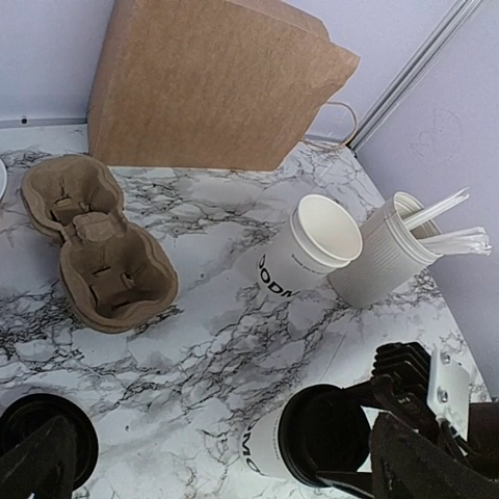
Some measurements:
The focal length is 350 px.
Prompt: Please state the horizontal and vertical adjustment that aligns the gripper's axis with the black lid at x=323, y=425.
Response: 3.2 inches to the right, then 5.3 inches down.

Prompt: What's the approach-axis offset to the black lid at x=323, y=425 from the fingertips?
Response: 4.1 inches.

